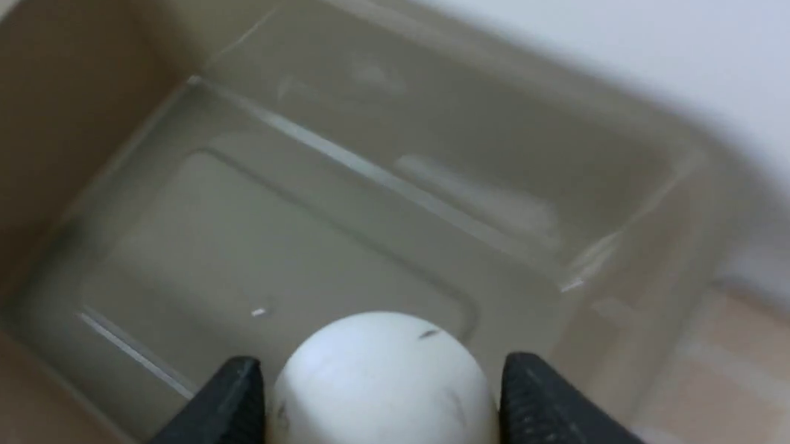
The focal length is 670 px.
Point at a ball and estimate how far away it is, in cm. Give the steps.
Location: (382, 410)
Edge pixels: (272, 398), (493, 398)
Span in the image = 493 − 272 = 221 px
True span ≈ 3.5 cm
Distance from the camera = focal length × true span ÷ span in the image = 670 × 3.5 ÷ 221 = 10.6 cm
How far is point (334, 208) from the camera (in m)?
0.33
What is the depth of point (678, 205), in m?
0.22
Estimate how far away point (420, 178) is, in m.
0.32
